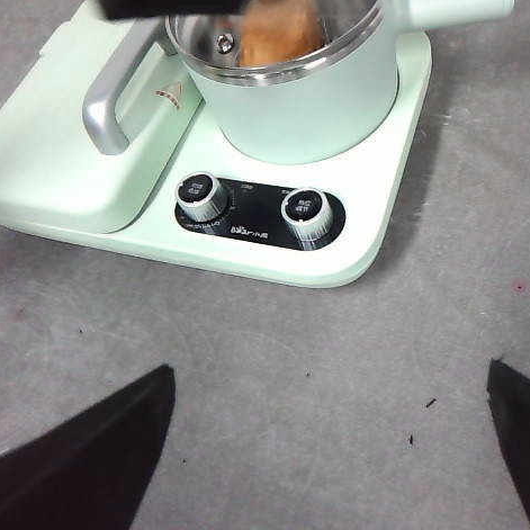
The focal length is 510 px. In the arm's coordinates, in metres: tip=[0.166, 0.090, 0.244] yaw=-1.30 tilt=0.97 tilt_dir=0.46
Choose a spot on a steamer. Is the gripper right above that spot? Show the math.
Steamer: pixel (312, 102)
Where the gripper would land: (427, 507)
Gap right in the picture: about -0.043 m
Gap up in the picture: about 0.229 m
Picture right, in the arm's axes = (cos(yaw), sin(yaw)) = (cos(-1.30), sin(-1.30)) = (0.267, -0.964)
Picture up, in the arm's axes = (-sin(yaw), cos(yaw)) = (0.964, 0.267)
Move = gap right * picture right + gap up * picture up = -0.043 * (0.267, -0.964) + 0.229 * (0.964, 0.267) = (0.209, 0.103) m
Target = tip + move = (0.166, 0.090) + (0.209, 0.103) = (0.375, 0.193) m
Distance to move = sqrt(0.209^2 + 0.103^2) = 0.233 m
Lined up (within 0.02 m)? 0.233 >= 0.02, so no
